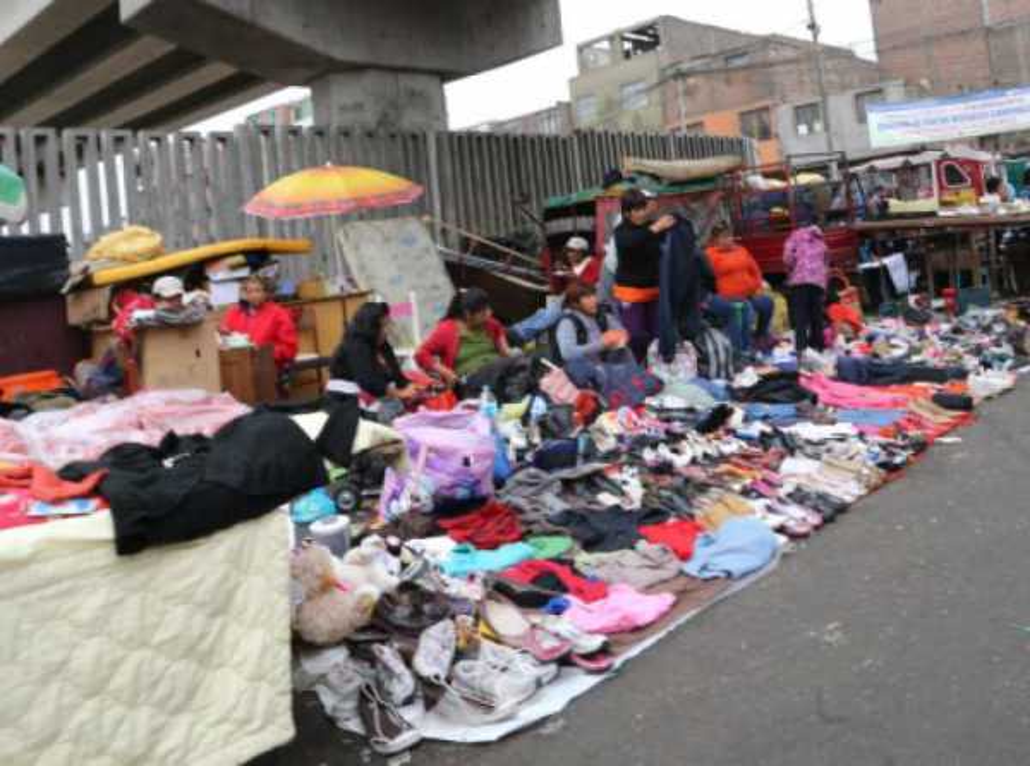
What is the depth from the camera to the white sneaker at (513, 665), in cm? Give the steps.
Edge pixels: (478, 649), (554, 677)
True size across the view ≈ 30.7 cm
Apparent size = sqrt((554 - 478)^2 + (677 - 649)^2) = 81 px
Focal length ≈ 930 px
Distance from the camera = focal length * true size / apparent size = 930 * 30.7 / 81 = 352.5 cm
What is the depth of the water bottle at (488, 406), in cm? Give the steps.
Edge pixels: (484, 386), (496, 427)
True size across the view ≈ 31.2 cm
Apparent size = sqrt((496 - 484)^2 + (427 - 386)^2) = 43 px
Distance from the camera = focal length * true size / apparent size = 930 * 31.2 / 43 = 674.8 cm
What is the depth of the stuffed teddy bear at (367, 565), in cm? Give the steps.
Edge pixels: (338, 577), (385, 540)
True size across the view ≈ 26.6 cm
Apparent size = sqrt((385 - 338)^2 + (577 - 540)^2) = 60 px
Distance from the camera = focal length * true size / apparent size = 930 * 26.6 / 60 = 412.3 cm
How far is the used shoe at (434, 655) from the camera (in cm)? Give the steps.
Edge pixels: (447, 618), (427, 681)
True size across the view ≈ 24.6 cm
Apparent size = sqrt((447 - 427)^2 + (681 - 618)^2) = 66 px
Distance from the camera = focal length * true size / apparent size = 930 * 24.6 / 66 = 346.6 cm
